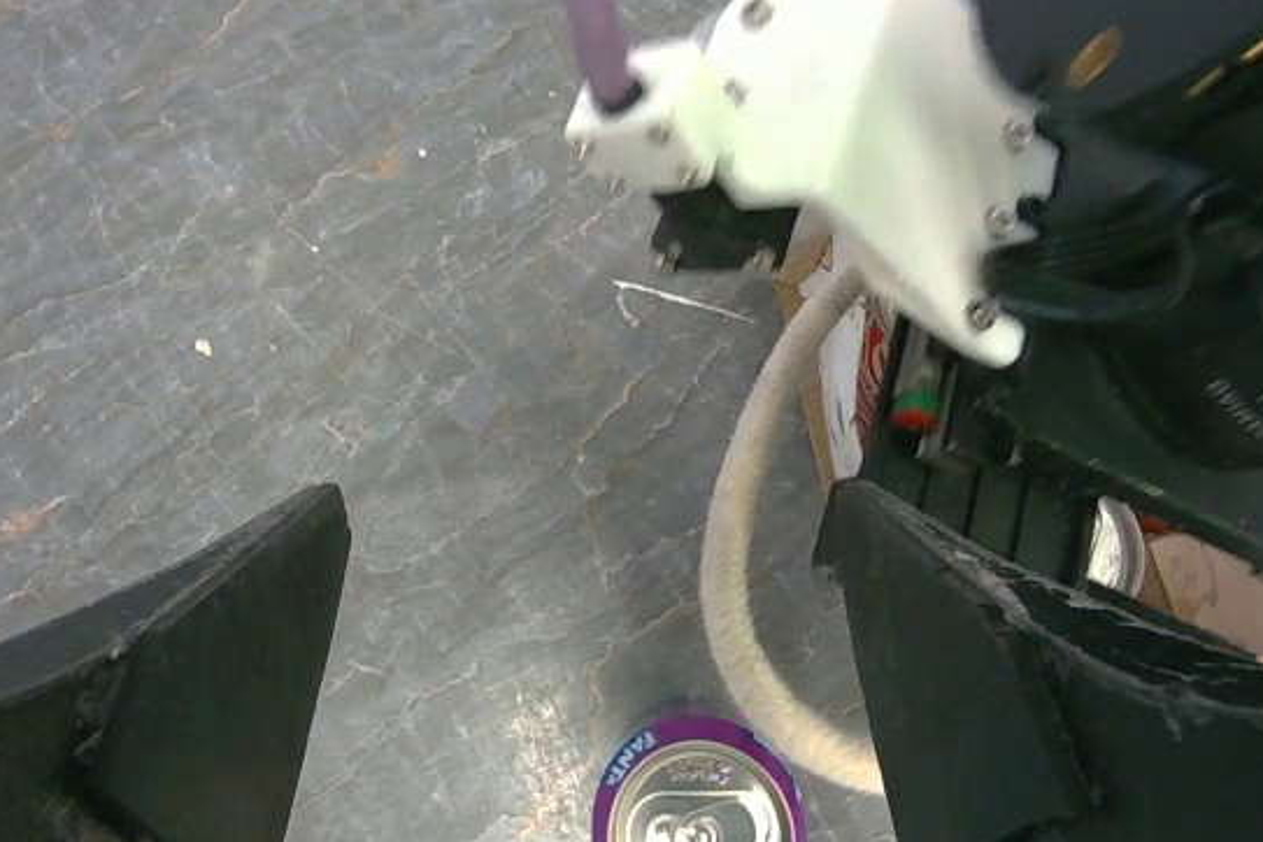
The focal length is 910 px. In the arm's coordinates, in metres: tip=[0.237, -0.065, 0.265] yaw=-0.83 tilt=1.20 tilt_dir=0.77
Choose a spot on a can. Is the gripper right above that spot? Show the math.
Can: at (696, 815)
Spot straight below the gripper: (633, 611)
Gap right in the image ≈ 0.021 m
Gap up in the image ≈ -0.066 m
Image right, in the arm's axes = (cos(yaw), sin(yaw)) = (cos(-0.83), sin(-0.83)) = (0.675, -0.738)
Image up, in the arm's axes = (-sin(yaw), cos(yaw)) = (0.738, 0.675)
Move = gap right × image right + gap up × image up = 0.021 × (0.675, -0.738) + (-0.066) × (0.738, 0.675) = (-0.035, -0.060) m
Target = tip + move = (0.237, -0.065) + (-0.035, -0.060) = (0.202, -0.125) m
Length of the move = √((-0.035)² + (-0.060)²) = 0.069 m
Lined up (within 0.02 m)? 0.069 ≥ 0.02, so no
